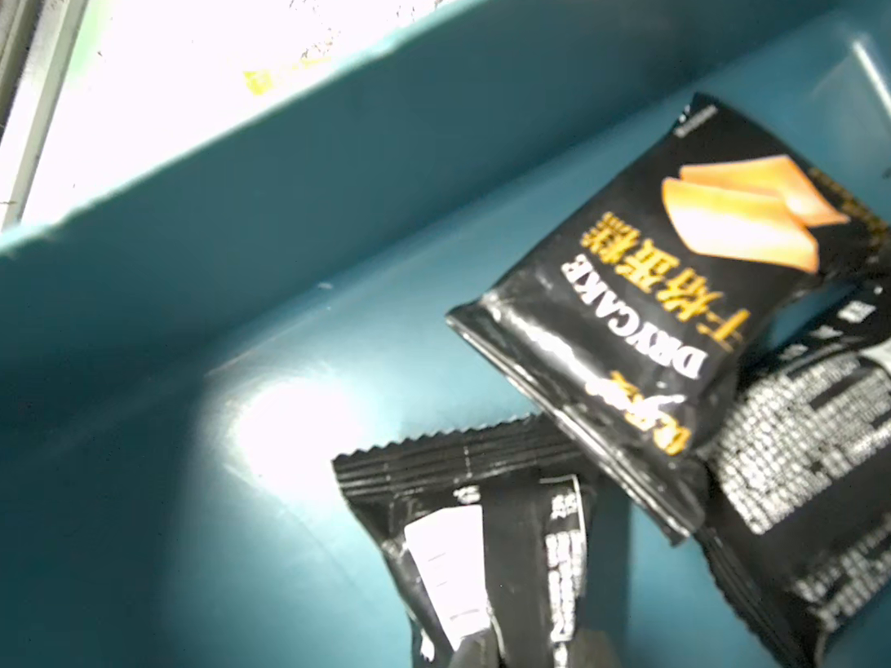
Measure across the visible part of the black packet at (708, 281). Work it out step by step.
Physical size ≈ 6.1 cm
Endpoints: (564, 430), (818, 170)
Size in the image = sqrt((818 - 564)^2 + (430 - 170)^2) = 363 px
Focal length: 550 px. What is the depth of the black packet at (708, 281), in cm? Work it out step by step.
Distance = focal length * physical size / size in the image = 550 * 6.1 / 363 = 9.2 cm
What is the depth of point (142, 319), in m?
0.096
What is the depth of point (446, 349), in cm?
11.3
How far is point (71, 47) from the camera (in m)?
0.265
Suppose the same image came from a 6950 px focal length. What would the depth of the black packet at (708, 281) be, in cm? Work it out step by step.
Distance = focal length * physical size / size in the image = 6950 * 6.1 / 363 = 116.8 cm
